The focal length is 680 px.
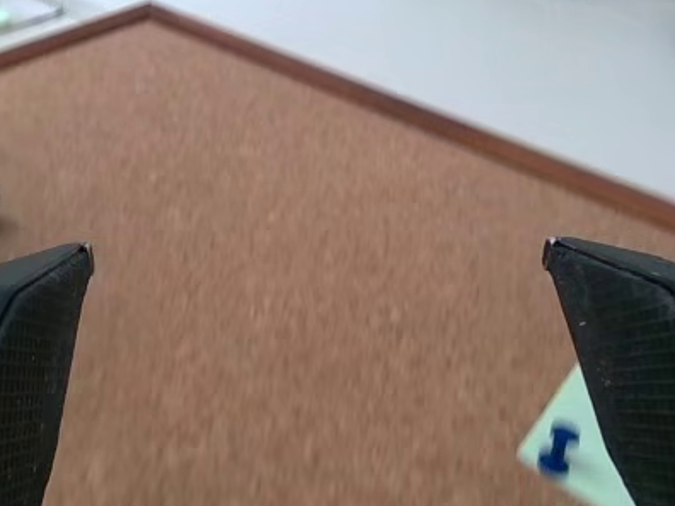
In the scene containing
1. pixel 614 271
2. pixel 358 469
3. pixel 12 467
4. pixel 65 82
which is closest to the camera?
pixel 12 467

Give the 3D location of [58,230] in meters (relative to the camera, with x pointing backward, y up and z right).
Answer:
(-0.224, 0.007, -0.097)

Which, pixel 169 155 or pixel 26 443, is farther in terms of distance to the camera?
pixel 169 155

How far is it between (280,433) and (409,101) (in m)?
0.193

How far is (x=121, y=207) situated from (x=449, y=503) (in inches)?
5.84

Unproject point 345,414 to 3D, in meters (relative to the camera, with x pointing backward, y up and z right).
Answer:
(-0.182, -0.043, 0.002)

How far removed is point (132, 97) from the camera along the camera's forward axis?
304 mm

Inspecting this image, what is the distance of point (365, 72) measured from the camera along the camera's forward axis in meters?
0.362

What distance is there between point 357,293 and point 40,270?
0.473 feet

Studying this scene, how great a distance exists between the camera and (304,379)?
0.622ft

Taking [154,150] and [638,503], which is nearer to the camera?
[638,503]

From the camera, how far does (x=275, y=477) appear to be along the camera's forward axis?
165mm

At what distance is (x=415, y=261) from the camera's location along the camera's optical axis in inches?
9.23

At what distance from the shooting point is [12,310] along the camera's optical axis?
0.070 m

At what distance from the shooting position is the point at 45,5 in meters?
0.404

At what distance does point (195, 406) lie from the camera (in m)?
0.178

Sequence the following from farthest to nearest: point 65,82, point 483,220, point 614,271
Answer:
1. point 65,82
2. point 483,220
3. point 614,271

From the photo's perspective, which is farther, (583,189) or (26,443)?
(583,189)

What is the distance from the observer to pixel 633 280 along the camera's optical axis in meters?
0.087

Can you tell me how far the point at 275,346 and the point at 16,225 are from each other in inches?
4.14

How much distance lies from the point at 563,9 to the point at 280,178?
0.304m

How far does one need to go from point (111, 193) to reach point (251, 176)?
0.055 meters

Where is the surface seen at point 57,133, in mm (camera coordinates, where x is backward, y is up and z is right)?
(-273, 51, -121)
